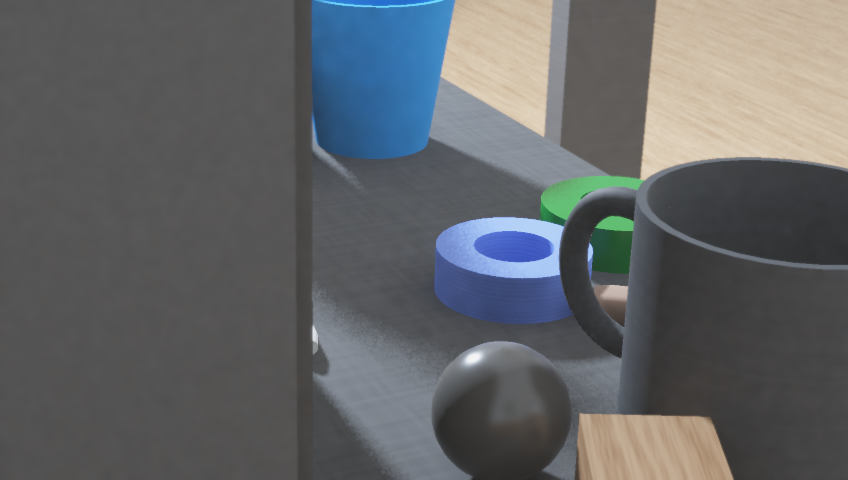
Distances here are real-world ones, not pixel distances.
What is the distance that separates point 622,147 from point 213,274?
7.655 ft

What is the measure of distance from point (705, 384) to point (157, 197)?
0.678 feet

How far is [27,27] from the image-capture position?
240mm

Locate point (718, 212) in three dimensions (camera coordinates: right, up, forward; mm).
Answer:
(97, 9, 472)

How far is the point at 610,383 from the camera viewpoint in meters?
0.502

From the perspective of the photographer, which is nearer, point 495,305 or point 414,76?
point 495,305

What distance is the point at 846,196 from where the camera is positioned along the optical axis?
18.18 inches

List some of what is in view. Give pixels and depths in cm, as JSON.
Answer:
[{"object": "mug", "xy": [731, 306], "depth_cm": 39.7}]

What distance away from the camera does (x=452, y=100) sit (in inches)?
31.90

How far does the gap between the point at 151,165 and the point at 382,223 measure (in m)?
0.384

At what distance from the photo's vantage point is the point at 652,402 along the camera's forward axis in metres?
0.427

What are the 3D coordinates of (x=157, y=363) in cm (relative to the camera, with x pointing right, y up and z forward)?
(-4.9, -2.3, 26.6)

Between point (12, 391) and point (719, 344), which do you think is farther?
point (719, 344)

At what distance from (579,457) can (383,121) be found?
12.98 inches

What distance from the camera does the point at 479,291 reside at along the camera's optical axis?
54.3 cm

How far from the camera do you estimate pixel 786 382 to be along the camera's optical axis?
0.399 metres

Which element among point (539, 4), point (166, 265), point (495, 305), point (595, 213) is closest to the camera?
point (166, 265)

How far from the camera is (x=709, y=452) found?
1.273 ft
